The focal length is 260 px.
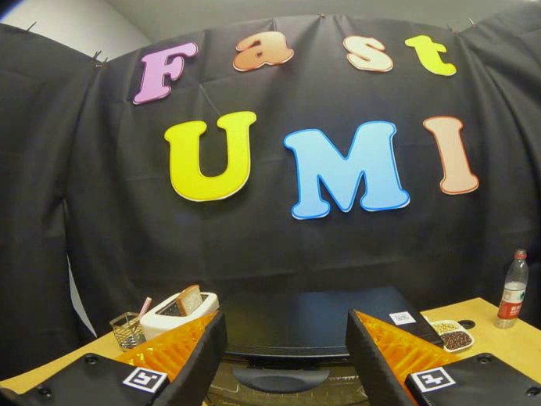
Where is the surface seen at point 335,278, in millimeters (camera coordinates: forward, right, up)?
(680, 183, -243)

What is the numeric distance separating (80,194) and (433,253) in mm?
1312

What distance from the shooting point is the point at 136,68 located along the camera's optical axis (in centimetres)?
92.8

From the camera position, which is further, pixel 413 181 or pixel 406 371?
pixel 413 181

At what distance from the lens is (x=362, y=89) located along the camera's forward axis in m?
0.751

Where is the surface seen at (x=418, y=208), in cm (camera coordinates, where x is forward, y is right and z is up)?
(66.7, 43.5, -1.4)

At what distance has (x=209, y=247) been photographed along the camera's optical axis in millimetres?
748

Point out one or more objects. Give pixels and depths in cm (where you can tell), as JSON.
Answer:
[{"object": "small glass cup", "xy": [127, 330]}, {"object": "curved handle", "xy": [281, 378], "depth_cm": 20.7}, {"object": "white pop-up toaster", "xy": [179, 314]}, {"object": "plastic bottle", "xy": [513, 300]}, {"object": "black toaster oven", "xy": [308, 324], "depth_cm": 31.2}]

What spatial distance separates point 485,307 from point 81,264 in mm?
1407

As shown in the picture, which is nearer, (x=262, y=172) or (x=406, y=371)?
(x=406, y=371)

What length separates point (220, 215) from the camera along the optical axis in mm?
756

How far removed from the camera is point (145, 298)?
75.7 centimetres

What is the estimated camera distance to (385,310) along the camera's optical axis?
31.6 cm

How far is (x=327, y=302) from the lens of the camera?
0.386 m

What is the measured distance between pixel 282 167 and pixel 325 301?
1.566ft

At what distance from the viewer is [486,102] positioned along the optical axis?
63.1 centimetres

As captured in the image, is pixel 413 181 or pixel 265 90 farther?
pixel 265 90

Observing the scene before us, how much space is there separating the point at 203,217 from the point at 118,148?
50.5 centimetres
